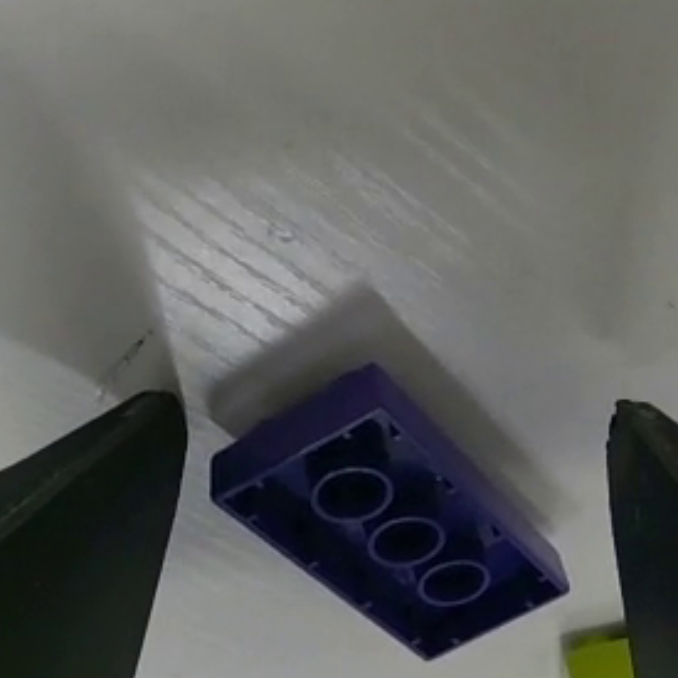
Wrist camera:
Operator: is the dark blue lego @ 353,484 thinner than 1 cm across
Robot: no
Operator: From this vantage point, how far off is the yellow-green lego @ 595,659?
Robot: 20.5 cm
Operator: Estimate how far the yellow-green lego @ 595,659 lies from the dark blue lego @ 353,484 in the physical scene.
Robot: 8.4 cm
